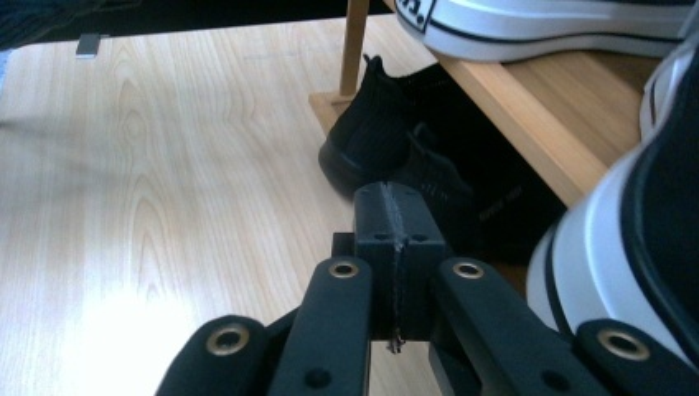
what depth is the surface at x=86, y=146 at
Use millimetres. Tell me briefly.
Seen from the camera, the surface at x=86, y=146 lies at a depth of 351 millimetres.
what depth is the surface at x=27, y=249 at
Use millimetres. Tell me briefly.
Seen from the camera, the surface at x=27, y=249 lies at a depth of 281 millimetres.
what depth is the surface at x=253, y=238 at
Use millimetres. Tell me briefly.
Seen from the camera, the surface at x=253, y=238 lies at a depth of 313 millimetres.
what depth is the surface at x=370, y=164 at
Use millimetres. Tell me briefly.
Seen from the camera, the surface at x=370, y=164 lies at a depth of 306 millimetres.
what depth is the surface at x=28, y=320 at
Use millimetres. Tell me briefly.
Seen from the camera, the surface at x=28, y=320 lies at a depth of 251 millimetres.
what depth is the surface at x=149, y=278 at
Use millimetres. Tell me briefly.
Seen from the camera, the surface at x=149, y=278 lies at a depth of 280 millimetres.
